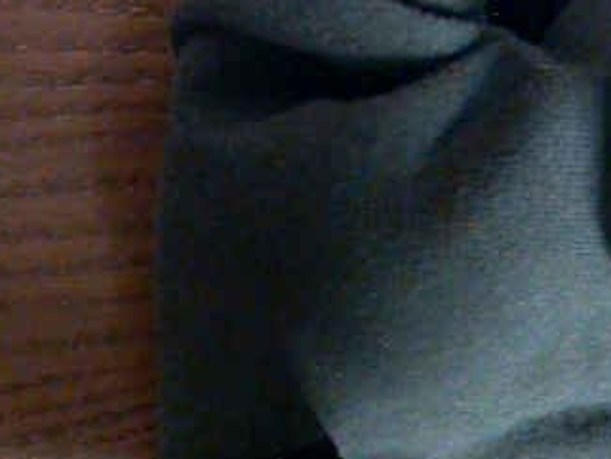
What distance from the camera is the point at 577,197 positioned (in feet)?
0.272

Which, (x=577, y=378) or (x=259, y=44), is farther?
(x=577, y=378)

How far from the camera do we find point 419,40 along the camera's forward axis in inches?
2.98

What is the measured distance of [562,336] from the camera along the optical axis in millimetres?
90

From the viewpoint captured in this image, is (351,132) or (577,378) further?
(577,378)

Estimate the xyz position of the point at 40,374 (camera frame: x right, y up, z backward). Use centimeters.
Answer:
(-3.2, -1.8, -7.3)

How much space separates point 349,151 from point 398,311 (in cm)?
2.1

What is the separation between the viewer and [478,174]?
0.078 metres

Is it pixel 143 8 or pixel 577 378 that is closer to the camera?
pixel 143 8

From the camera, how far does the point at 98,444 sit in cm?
7.9

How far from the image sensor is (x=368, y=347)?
3.13 inches

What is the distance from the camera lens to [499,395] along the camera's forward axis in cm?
9.0

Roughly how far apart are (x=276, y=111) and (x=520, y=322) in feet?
0.144

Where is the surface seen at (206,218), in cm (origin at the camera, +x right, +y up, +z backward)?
(-1.2, 0.1, -7.5)

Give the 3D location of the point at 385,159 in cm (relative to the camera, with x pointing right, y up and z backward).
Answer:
(1.0, 0.8, -7.6)

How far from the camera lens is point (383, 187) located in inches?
3.01

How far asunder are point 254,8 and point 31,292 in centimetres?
4.2

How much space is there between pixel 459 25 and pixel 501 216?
24mm

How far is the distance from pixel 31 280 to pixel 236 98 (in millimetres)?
32

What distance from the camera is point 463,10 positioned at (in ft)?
0.253

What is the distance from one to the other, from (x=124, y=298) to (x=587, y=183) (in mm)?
62
